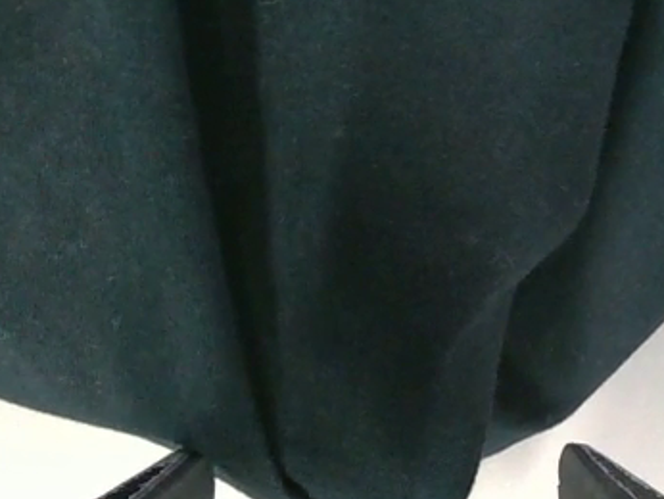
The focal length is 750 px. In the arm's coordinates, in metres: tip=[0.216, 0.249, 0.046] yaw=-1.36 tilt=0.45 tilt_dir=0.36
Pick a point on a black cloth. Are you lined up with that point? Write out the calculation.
Black cloth: pixel (304, 187)
Spot straight below the gripper: (386, 459)
Gap right in the picture ≈ -0.013 m
Gap up in the picture ≈ 0.055 m
Picture right, in the arm's axes = (cos(yaw), sin(yaw)) = (cos(-1.36), sin(-1.36)) = (0.209, -0.978)
Picture up, in the arm's axes = (-sin(yaw), cos(yaw)) = (0.978, 0.209)
Move = gap right × picture right + gap up × picture up = -0.013 × (0.209, -0.978) + 0.055 × (0.978, 0.209) = (0.051, 0.024) m
Goal = tip + move = (0.216, 0.249) + (0.051, 0.024) = (0.267, 0.273) m
Length of the move = √(0.051² + 0.024²) = 0.056 m
Lined up (within 0.02 m)? 0.056 ≥ 0.02, so no
